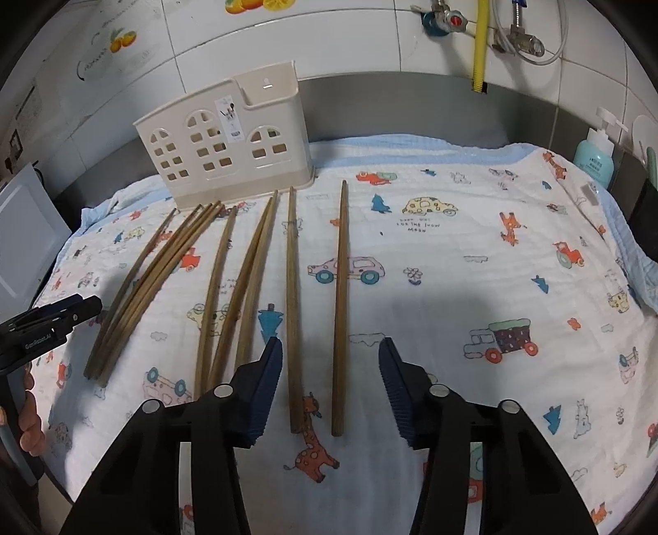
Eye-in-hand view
Prompt: How far does the cartoon-print cloth near column 473, row 267 sit from the cream house-shaped utensil holder near column 224, row 140?
Response: Around 25.9 cm

Prompt: What's the extra depth of the cream house-shaped utensil holder near column 224, row 140 beyond the cartoon-print cloth near column 473, row 267?
Response: Around 4.4 cm

Prompt: Please tell me the depth of pixel column 250, row 225 as seen from the camera.
Response: Around 23.9 cm

Prompt: Pixel column 274, row 312 — depth?
Response: Around 17.1 cm

Prompt: As seen in the photo, which lies farther from the camera: pixel column 508, row 101 or pixel column 323, row 317?
Response: Pixel column 508, row 101

